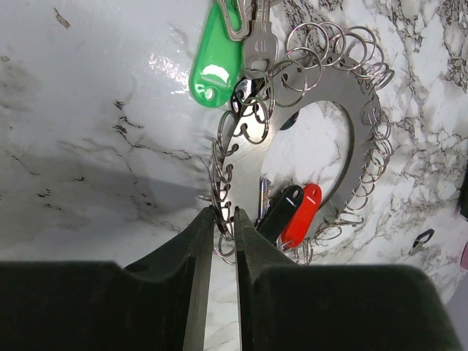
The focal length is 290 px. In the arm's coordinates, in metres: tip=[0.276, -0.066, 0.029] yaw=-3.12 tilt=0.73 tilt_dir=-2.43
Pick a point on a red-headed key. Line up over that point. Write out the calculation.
Red-headed key: pixel (301, 215)
Where the gripper would land: (213, 206)
Error right in the picture ≈ 0.068 m
Error up in the picture ≈ -0.028 m
Picture right, in the arm's axes = (cos(yaw), sin(yaw)) = (cos(-3.12), sin(-3.12)) = (-1.000, -0.022)
Picture up, in the arm's axes = (-sin(yaw), cos(yaw)) = (0.022, -1.000)
Move = error right × picture right + error up × picture up = 0.068 × (-1.000, -0.022) + (-0.028) × (0.022, -1.000) = (-0.069, 0.027) m
New position = tip + move = (0.276, -0.066) + (-0.069, 0.027) = (0.207, -0.039) m
Length of the move = √((-0.069)² + 0.027²) = 0.074 m
Lined up before moving (within 0.02 m)? 0.074 ≥ 0.02, so no
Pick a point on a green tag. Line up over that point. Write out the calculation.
Green tag: pixel (213, 61)
Where the gripper would land: (213, 206)
Error right in the picture ≈ 0.004 m
Error up in the picture ≈ 0.074 m
Picture right, in the arm's axes = (cos(yaw), sin(yaw)) = (cos(-3.12), sin(-3.12)) = (-1.000, -0.022)
Picture up, in the arm's axes = (-sin(yaw), cos(yaw)) = (0.022, -1.000)
Move = error right × picture right + error up × picture up = 0.004 × (-1.000, -0.022) + 0.074 × (0.022, -1.000) = (-0.002, -0.074) m
New position = tip + move = (0.276, -0.066) + (-0.002, -0.074) = (0.274, -0.140) m
Length of the move = √((-0.002)² + (-0.074)²) = 0.074 m
Lined up before moving (within 0.02 m)? 0.074 ≥ 0.02, so no
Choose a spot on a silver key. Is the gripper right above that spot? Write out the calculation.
Silver key: pixel (261, 51)
Where the gripper would land: (213, 206)
Error right in the picture ≈ 0.029 m
Error up in the picture ≈ 0.077 m
Picture right, in the arm's axes = (cos(yaw), sin(yaw)) = (cos(-3.12), sin(-3.12)) = (-1.000, -0.022)
Picture up, in the arm's axes = (-sin(yaw), cos(yaw)) = (0.022, -1.000)
Move = error right × picture right + error up × picture up = 0.029 × (-1.000, -0.022) + 0.077 × (0.022, -1.000) = (-0.027, -0.078) m
New position = tip + move = (0.276, -0.066) + (-0.027, -0.078) = (0.249, -0.144) m
Length of the move = √((-0.027)² + (-0.078)²) = 0.083 m
Lined up (within 0.02 m)? 0.083 ≥ 0.02, so no
